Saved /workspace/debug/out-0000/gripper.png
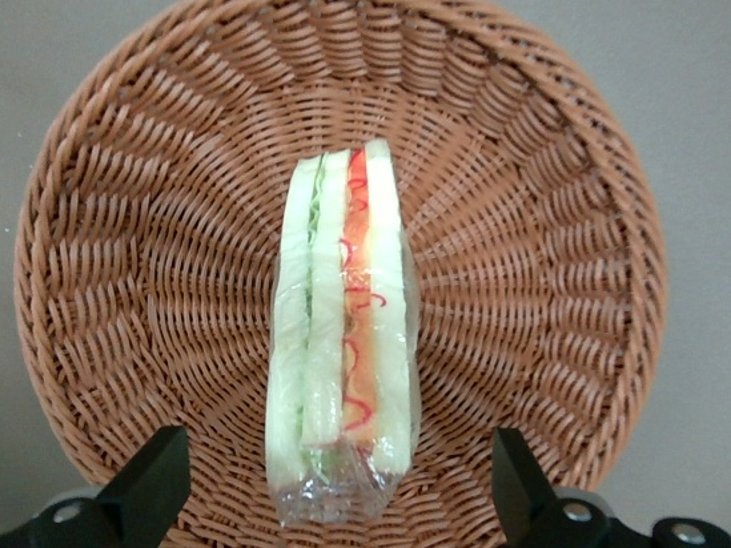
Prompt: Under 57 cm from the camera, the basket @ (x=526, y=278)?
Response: yes

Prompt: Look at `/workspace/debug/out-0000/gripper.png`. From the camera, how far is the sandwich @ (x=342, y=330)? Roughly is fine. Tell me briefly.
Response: The sandwich @ (x=342, y=330) is at a depth of 18 cm.

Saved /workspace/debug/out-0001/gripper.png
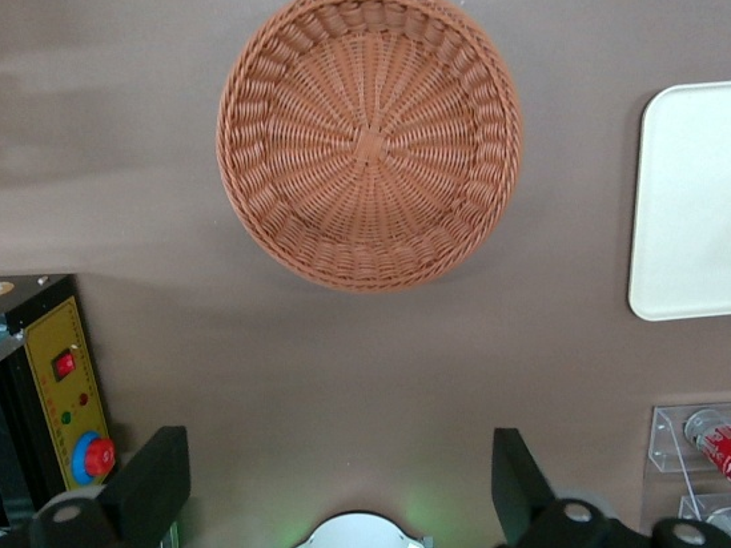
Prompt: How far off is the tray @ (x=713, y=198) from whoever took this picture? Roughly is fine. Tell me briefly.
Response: The tray @ (x=713, y=198) appears at a camera distance of 56 cm.

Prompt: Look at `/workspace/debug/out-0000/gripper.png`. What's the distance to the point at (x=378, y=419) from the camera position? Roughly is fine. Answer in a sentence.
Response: The distance between the lens and the point at (x=378, y=419) is 17 cm.

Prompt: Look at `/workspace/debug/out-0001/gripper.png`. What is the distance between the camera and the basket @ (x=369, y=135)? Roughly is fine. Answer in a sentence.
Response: The picture puts the basket @ (x=369, y=135) at a depth of 53 cm.

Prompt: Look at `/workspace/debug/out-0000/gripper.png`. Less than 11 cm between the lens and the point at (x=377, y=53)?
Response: no

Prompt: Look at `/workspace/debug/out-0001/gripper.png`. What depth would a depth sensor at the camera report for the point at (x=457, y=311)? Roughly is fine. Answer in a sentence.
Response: Seen from the camera, the point at (x=457, y=311) lies at a depth of 61 cm.

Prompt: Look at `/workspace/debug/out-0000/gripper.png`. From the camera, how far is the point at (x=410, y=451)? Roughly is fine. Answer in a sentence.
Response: In camera coordinates, the point at (x=410, y=451) has a depth of 17 cm.

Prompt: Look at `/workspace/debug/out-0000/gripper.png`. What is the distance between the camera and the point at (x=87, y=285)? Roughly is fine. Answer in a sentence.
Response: Along the camera's viewing axis, the point at (x=87, y=285) is 26 cm out.

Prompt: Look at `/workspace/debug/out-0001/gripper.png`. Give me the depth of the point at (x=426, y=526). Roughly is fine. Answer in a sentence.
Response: The picture puts the point at (x=426, y=526) at a depth of 72 cm.

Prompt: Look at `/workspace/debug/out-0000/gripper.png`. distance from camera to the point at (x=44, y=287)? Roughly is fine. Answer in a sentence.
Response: Relative to the camera, the point at (x=44, y=287) sits at a depth of 24 cm.

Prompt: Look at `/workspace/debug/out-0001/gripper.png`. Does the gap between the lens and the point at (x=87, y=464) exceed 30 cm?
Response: yes

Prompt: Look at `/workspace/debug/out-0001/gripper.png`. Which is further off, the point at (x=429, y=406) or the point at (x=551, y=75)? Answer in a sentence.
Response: Checking the point at (x=429, y=406) against the point at (x=551, y=75), the farther from the camera turns out to be the point at (x=429, y=406).

